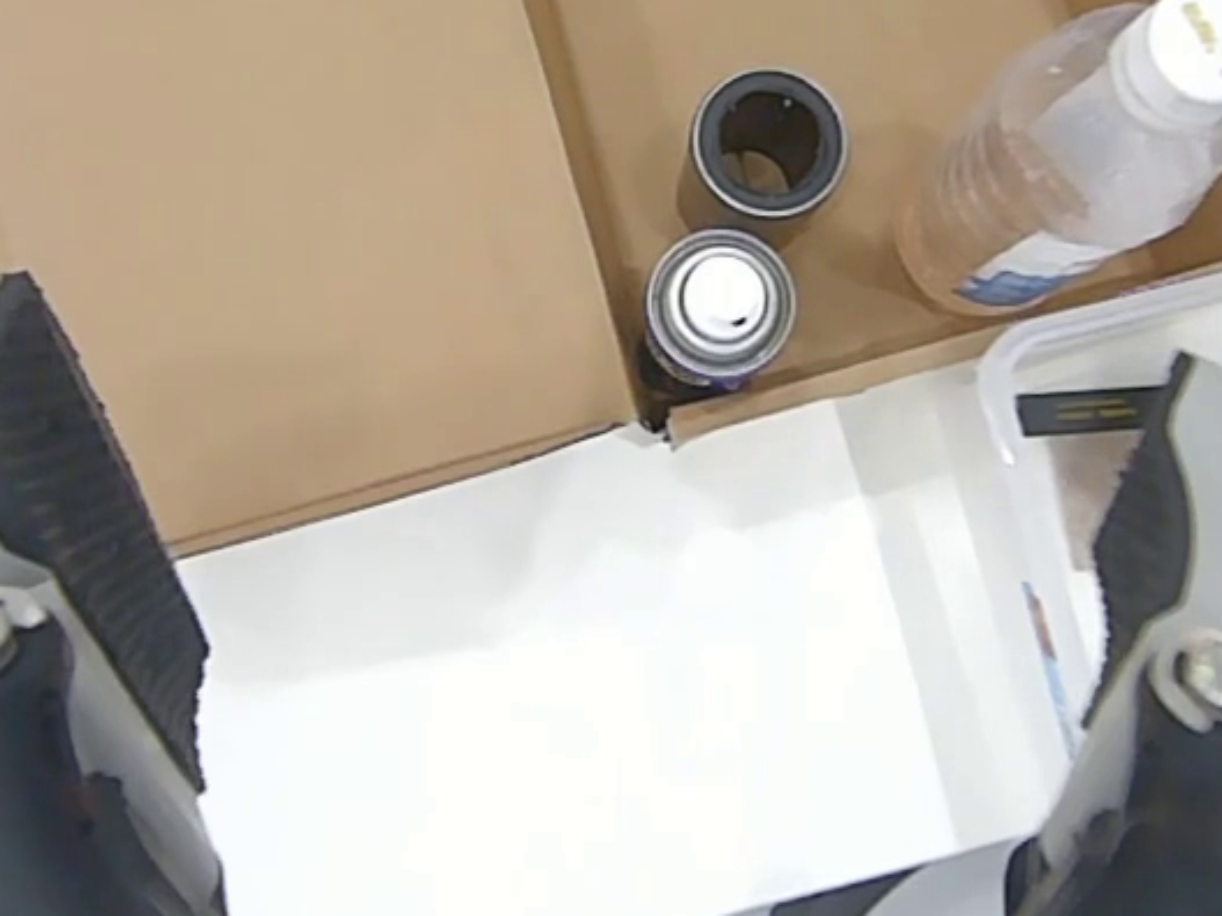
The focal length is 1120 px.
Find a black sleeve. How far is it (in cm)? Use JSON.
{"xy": [768, 144], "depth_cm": 38.6}
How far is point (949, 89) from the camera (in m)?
0.437
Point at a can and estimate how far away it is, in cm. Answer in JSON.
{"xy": [715, 302], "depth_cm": 31.9}
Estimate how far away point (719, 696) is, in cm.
40.6
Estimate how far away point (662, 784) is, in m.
0.401
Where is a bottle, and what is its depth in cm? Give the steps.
Pixel: (1081, 165)
Endpoints: (1024, 51), (1148, 247)
Span in the image = √((1148 - 1024)² + (247 - 51)²) = 232 px
Actual span ≈ 6.5 cm
Depth = focal length · actual span / span in the image = 1120 · 6.5 / 232 = 31.4 cm
